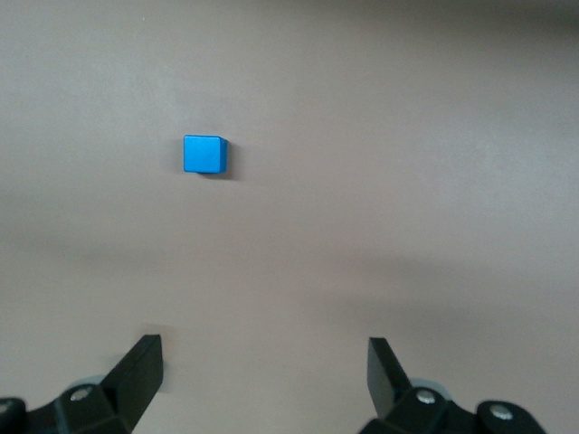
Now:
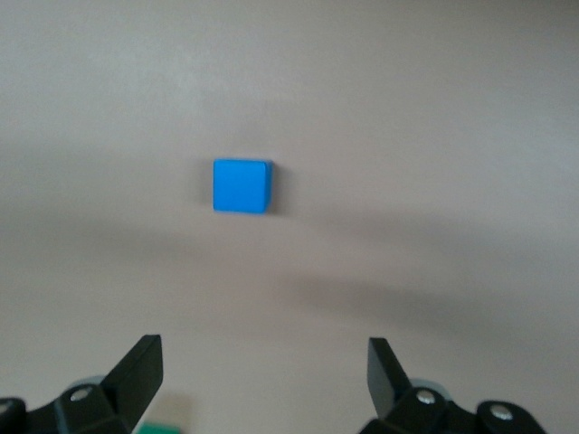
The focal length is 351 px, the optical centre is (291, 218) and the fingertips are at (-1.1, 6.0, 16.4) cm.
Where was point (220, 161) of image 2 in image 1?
[189, 135]
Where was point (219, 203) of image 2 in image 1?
[188, 165]
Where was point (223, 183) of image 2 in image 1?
[192, 150]
